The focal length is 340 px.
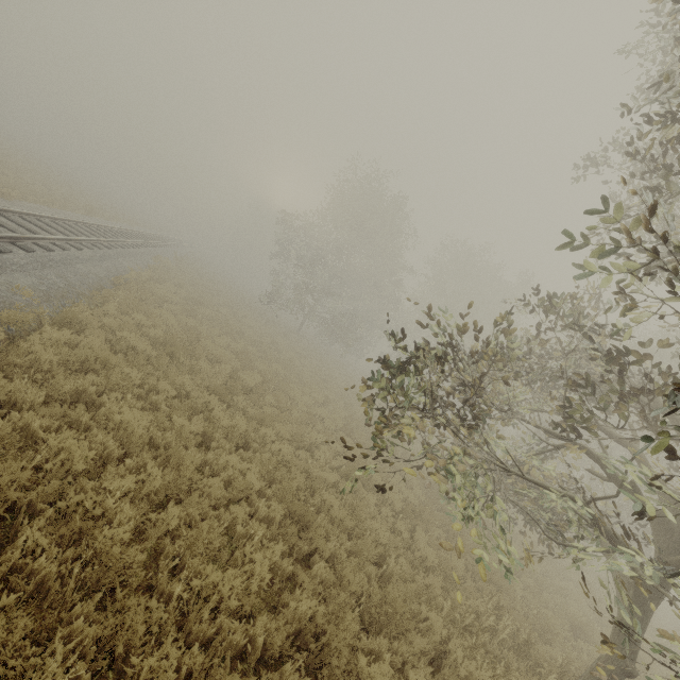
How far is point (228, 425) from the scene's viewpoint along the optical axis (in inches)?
323

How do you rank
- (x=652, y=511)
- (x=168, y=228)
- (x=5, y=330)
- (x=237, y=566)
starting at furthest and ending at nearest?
1. (x=168, y=228)
2. (x=5, y=330)
3. (x=237, y=566)
4. (x=652, y=511)

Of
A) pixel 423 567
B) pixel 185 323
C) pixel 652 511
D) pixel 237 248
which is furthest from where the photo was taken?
pixel 237 248

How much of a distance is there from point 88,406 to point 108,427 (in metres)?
0.92

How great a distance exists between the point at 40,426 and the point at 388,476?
992 cm

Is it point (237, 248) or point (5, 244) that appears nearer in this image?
point (5, 244)

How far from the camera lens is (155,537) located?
4770mm

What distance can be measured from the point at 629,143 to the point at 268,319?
28758 mm

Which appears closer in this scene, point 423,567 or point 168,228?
point 423,567

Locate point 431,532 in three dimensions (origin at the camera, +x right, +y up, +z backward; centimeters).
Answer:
(270, -567, -999)

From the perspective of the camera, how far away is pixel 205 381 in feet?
32.6

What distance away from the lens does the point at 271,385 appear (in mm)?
13891

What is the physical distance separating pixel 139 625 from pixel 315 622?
106 inches

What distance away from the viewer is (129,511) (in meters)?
4.42

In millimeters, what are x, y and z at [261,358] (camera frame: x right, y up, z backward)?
(-4034, -960, -17562)

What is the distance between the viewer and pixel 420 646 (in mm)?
5332

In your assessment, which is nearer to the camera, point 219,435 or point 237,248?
point 219,435

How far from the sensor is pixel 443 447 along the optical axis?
19.0 feet

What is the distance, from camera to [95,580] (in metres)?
3.71

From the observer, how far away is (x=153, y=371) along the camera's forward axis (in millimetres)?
8891

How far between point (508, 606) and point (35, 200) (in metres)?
25.0

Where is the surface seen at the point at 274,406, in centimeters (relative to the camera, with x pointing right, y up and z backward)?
(-232, -236, -1207)
